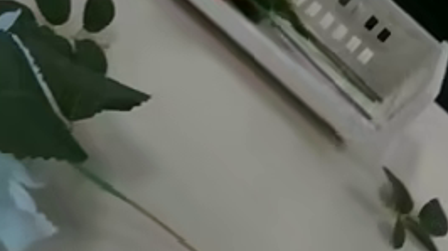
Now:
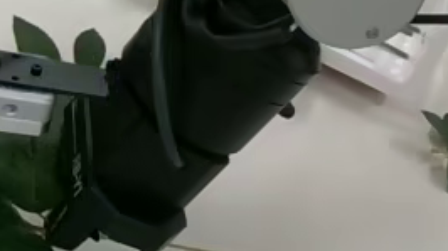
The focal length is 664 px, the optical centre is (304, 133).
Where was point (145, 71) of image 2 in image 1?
moved
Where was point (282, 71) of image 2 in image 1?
moved
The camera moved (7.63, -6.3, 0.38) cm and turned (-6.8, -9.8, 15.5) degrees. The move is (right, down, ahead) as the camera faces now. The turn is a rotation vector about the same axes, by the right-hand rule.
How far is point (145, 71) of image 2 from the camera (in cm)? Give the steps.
Match in image 1: it moved, so can't triangulate
Estimated depth ≈ 33.0 cm
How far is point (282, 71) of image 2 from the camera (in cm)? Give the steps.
Match in image 1: it moved, so can't triangulate
Estimated depth ≈ 32.3 cm
